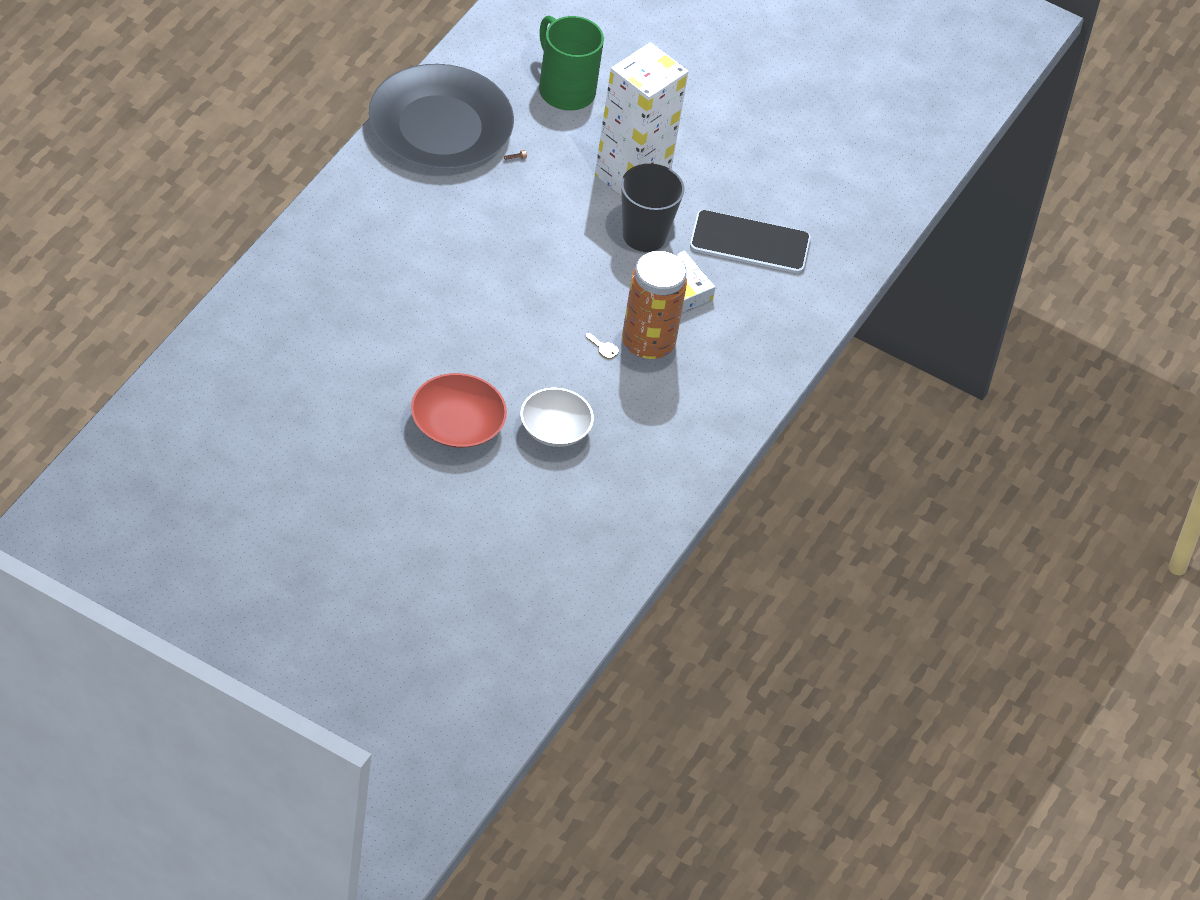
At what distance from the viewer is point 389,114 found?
5.02 metres

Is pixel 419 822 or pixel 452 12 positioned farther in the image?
pixel 452 12

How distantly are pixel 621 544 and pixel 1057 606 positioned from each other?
1.27 metres

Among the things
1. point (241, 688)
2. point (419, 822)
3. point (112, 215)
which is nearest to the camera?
point (241, 688)

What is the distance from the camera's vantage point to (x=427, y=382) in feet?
15.44

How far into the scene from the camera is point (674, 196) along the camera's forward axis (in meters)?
4.90

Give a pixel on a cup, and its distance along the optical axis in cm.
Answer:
(649, 205), 493.8 cm

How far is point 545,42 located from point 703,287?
42.7cm

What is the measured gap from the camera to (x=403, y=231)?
16.076ft

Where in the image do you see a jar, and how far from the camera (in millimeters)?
(654, 305), 4719 millimeters

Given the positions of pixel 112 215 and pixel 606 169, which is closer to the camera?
pixel 606 169

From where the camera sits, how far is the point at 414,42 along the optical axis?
248.26 inches

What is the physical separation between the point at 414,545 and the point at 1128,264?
196.7 centimetres

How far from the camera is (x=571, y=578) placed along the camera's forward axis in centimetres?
456.5

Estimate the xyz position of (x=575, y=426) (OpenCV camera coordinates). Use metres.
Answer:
(-0.031, -0.029, 4.713)

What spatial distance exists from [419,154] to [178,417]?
552mm

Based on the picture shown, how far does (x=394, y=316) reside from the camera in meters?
4.80

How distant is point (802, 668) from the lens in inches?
218.69

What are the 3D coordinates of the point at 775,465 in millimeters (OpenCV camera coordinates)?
(271, 24, 5799)
